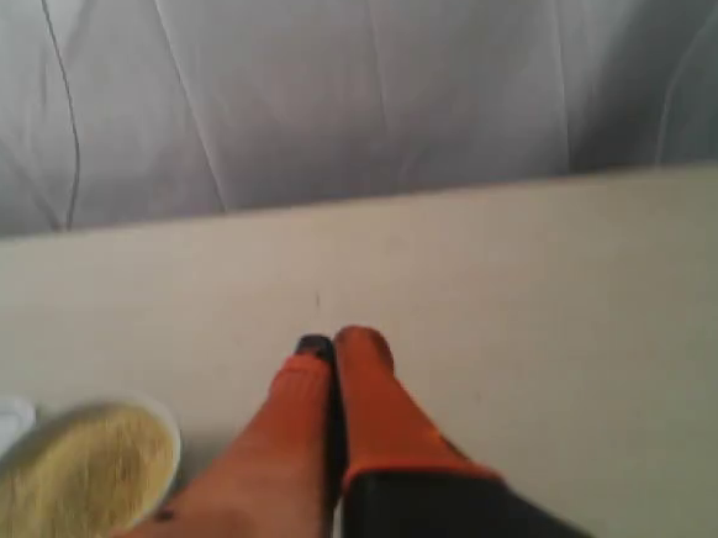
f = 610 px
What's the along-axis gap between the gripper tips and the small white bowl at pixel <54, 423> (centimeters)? About 23.6 centimeters.
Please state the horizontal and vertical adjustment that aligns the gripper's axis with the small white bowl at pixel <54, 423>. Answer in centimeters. Shift 18.1 centimeters left and 19.8 centimeters down.
